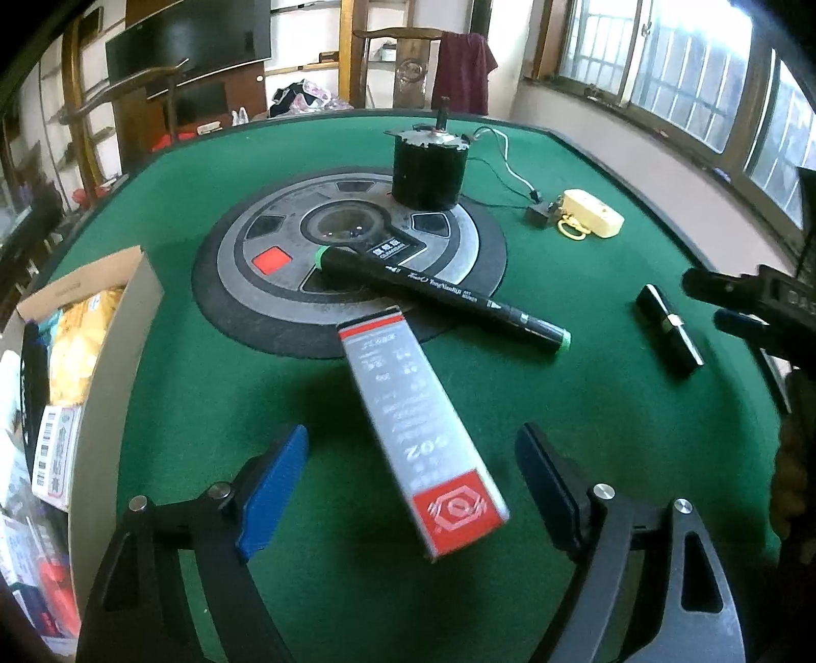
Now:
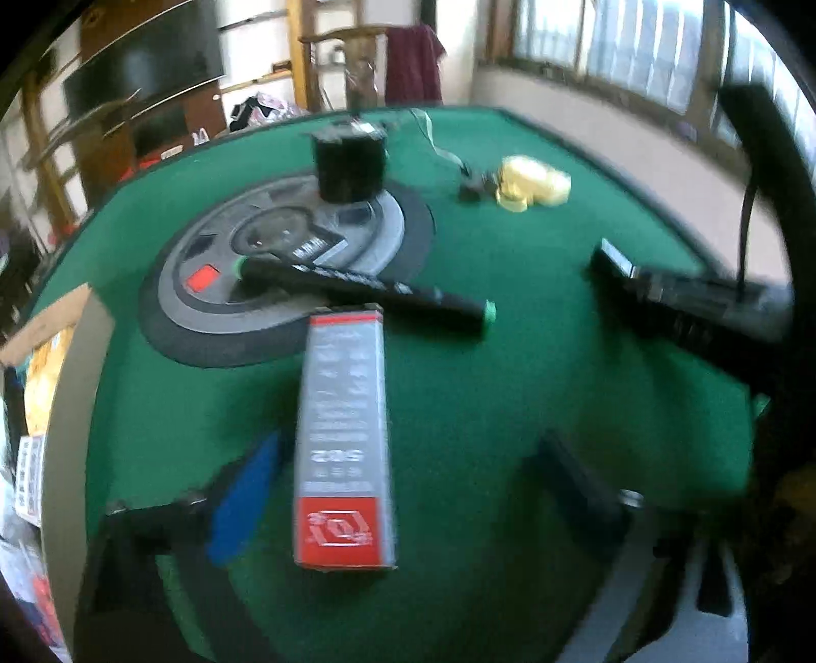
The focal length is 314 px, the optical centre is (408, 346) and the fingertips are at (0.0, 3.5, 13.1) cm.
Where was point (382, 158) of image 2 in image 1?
[462, 171]
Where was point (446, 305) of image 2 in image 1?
[530, 326]
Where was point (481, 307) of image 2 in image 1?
[560, 334]
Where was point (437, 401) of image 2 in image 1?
[515, 415]
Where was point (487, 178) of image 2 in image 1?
[555, 207]
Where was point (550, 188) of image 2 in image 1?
[605, 223]
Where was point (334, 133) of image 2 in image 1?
[419, 138]
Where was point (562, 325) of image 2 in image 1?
[619, 359]
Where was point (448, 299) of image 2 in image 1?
[531, 321]
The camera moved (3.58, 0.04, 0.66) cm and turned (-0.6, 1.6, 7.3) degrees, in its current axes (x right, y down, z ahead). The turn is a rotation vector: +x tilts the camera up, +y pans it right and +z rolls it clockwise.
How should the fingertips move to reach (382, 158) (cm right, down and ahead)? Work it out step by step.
In image 1: (462, 171)
Lens distortion: too large to triangulate
Estimated depth ≈ 19.9 cm
Right of the camera ≈ -1.9 cm
Down from the camera ≈ -13.7 cm
From the fingertips = (right, down, depth) − fingertips = (-1.9, -13.7, 19.9) − (0.0, 3.5, 13.1) = (-1.9, -17.2, 6.8) cm
Between the fingers? no
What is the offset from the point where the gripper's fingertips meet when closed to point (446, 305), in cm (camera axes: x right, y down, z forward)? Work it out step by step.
In image 1: (530, 326)
Lens distortion: too large to triangulate
Estimated depth ≈ 13.7 cm
Right of the camera = (x − centre x) × depth ÷ focal length = (446 − 408) × 13.7 ÷ 314 = 1.7 cm
Down from the camera = (y − centre y) × depth ÷ focal length = (305 − 346) × 13.7 ÷ 314 = -1.8 cm
From the fingertips = (right, down, depth) − fingertips = (1.7, -1.8, 13.7) − (0.0, 3.5, 13.1) = (1.7, -5.3, 0.6) cm
Between the fingers? no
